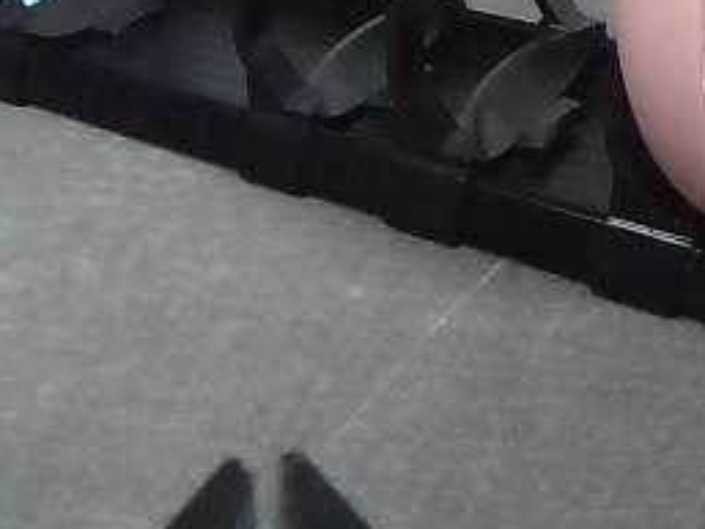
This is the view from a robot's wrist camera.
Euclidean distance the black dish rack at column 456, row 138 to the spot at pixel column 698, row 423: 0.11 m
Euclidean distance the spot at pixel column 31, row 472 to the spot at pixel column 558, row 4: 0.25 m
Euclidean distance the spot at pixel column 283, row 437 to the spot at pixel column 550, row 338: 0.08 m
